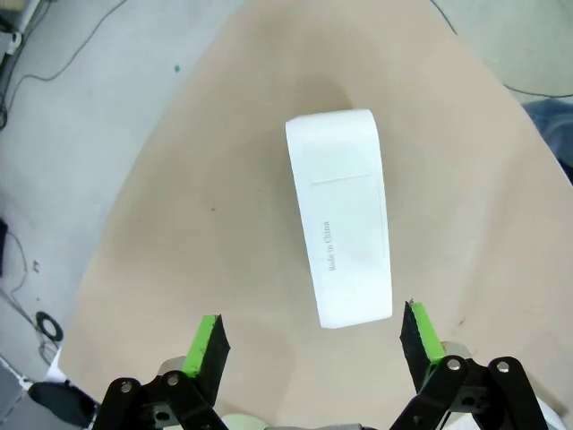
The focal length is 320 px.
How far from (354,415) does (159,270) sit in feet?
0.895

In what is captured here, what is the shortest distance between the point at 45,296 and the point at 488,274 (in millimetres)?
2087

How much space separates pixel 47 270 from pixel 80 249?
1.150ft

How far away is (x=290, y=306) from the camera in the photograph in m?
0.281

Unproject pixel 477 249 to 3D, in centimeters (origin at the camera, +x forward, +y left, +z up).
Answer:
(24.9, -16.7, -2.6)

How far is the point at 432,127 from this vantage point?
22.1cm

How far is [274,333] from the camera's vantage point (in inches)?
11.54

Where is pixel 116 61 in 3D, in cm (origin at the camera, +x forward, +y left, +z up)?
(107.3, 68.2, 63.7)

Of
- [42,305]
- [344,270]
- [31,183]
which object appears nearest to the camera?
[344,270]

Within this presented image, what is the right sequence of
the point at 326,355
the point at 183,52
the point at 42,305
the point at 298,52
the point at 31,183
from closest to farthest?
1. the point at 298,52
2. the point at 326,355
3. the point at 183,52
4. the point at 31,183
5. the point at 42,305

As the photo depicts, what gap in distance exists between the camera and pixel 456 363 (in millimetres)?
90

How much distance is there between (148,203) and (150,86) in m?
1.055

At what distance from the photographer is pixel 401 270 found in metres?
0.261

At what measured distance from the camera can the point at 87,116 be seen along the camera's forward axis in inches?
45.43

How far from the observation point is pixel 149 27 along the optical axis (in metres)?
1.022

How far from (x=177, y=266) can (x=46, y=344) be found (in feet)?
7.299

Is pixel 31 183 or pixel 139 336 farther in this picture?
pixel 31 183

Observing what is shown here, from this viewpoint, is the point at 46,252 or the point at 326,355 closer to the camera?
the point at 326,355

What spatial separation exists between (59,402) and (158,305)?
1.268 m

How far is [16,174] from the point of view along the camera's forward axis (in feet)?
4.170

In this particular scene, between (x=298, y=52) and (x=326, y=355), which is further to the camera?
(x=326, y=355)

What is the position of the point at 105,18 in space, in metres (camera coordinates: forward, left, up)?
(1.012, 0.752, 0.837)

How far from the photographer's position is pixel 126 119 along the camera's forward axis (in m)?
1.148
